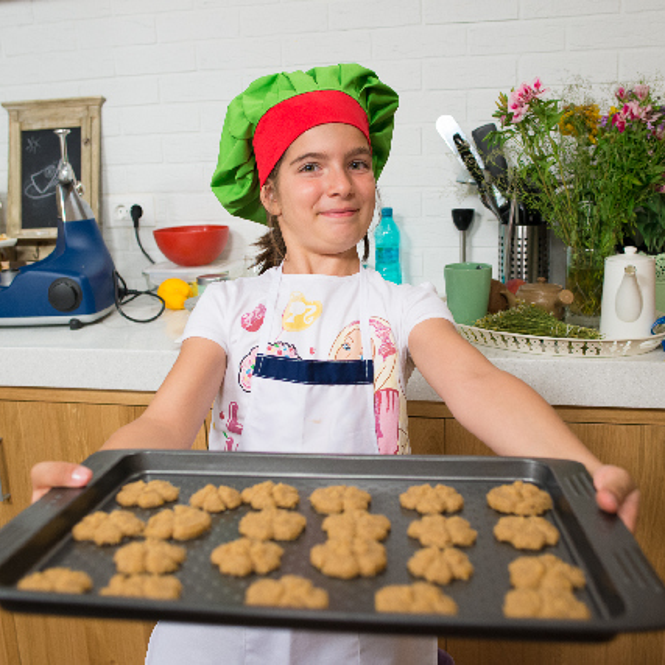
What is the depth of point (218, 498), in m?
0.936
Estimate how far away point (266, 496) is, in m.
0.934
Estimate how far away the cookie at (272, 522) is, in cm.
88.1
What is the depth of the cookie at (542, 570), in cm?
76.4
